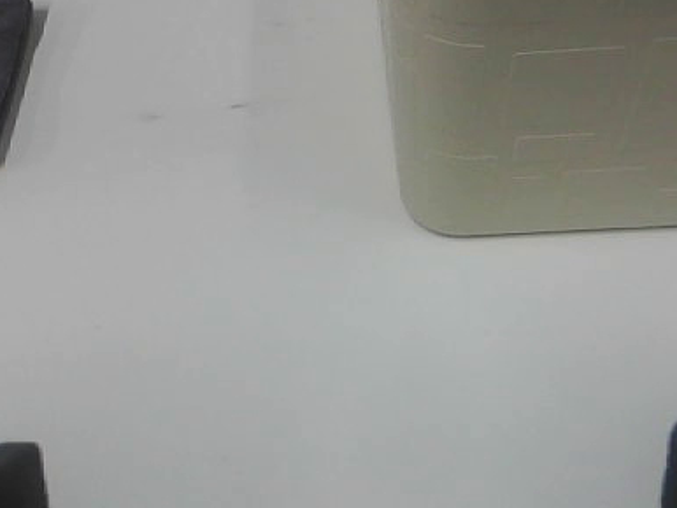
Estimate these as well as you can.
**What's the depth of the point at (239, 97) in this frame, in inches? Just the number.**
21.8

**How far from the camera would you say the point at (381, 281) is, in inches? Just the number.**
17.8

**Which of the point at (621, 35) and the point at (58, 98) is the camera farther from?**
point at (58, 98)

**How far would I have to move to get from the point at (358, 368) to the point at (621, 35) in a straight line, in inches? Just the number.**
7.4

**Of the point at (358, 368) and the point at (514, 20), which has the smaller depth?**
point at (514, 20)

